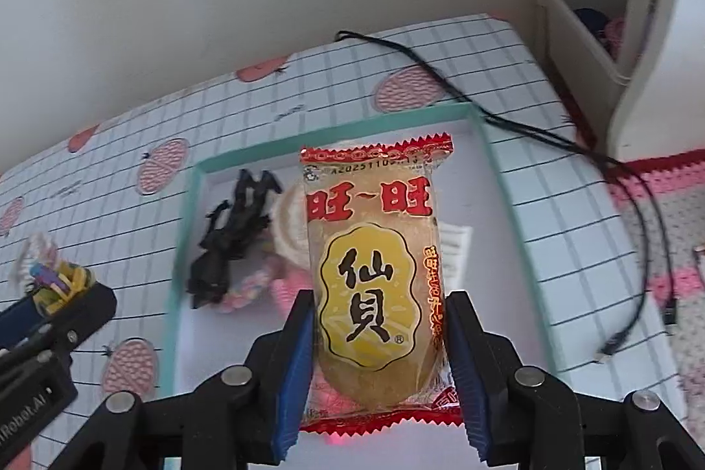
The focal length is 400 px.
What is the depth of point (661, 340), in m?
0.188
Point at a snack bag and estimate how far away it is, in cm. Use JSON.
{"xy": [372, 229], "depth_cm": 11.8}
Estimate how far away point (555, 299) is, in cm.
22.3
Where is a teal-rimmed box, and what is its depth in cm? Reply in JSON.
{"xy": [422, 121], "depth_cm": 29.6}
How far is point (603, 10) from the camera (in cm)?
43.0
